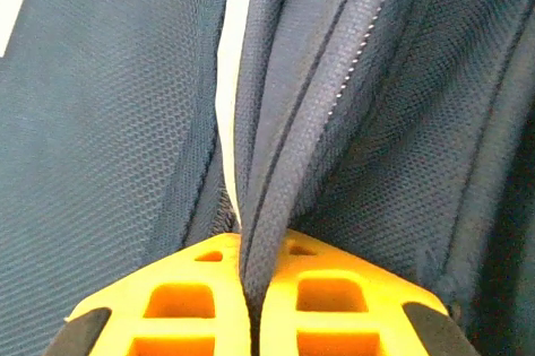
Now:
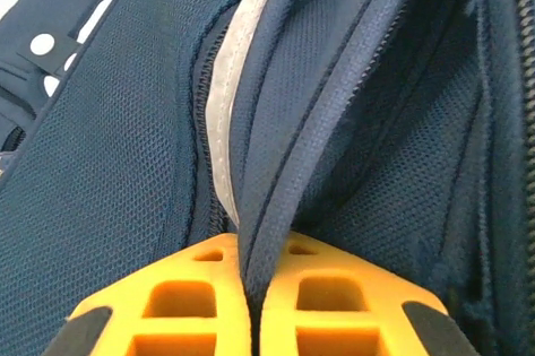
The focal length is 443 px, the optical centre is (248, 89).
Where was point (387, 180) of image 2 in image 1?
moved
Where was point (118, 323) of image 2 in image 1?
on the gripper
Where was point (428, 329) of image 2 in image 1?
on the gripper
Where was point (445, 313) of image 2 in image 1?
on the gripper
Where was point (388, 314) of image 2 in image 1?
on the gripper
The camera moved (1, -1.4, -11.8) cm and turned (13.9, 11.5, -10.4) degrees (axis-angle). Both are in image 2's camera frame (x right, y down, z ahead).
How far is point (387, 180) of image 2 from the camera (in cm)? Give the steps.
Match in image 1: it moved, so can't triangulate
Depth by eye ≈ 8.7 cm
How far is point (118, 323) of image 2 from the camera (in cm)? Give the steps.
Match in image 1: it moves with the camera, so can't triangulate
Depth by eye ≈ 6.0 cm
